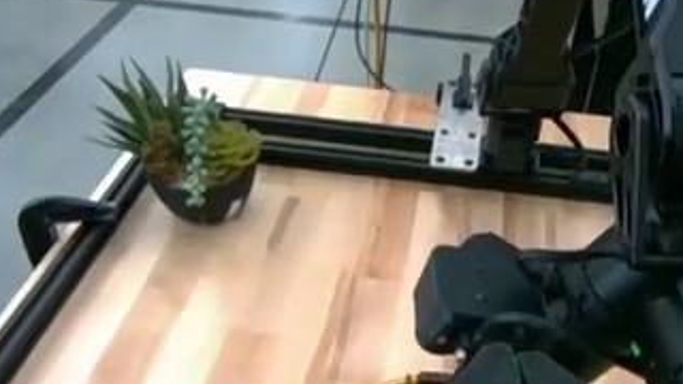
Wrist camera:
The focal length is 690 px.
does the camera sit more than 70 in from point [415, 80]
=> yes
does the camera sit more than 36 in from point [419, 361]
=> no
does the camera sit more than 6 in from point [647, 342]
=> yes
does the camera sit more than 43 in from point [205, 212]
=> no
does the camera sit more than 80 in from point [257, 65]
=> yes
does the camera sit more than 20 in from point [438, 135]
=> yes
